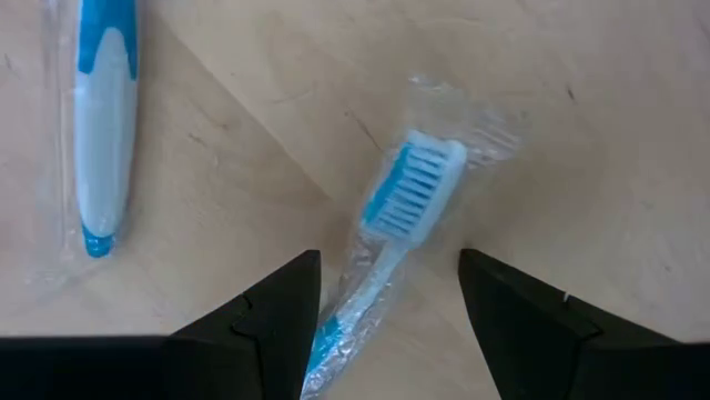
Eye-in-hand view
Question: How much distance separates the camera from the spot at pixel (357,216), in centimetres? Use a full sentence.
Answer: The spot at pixel (357,216) sits 10.6 cm from the camera.

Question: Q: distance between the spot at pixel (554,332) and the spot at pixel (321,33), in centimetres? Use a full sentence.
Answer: The actual distance between the spot at pixel (554,332) and the spot at pixel (321,33) is close to 8.1 cm.

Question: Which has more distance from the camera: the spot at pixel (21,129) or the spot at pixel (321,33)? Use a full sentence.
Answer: From the camera's viewpoint, the farther of the spot at pixel (321,33) and the spot at pixel (21,129) is the spot at pixel (21,129).

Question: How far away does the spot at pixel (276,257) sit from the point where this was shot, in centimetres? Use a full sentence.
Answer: From the lens, the spot at pixel (276,257) is about 11.6 cm away.

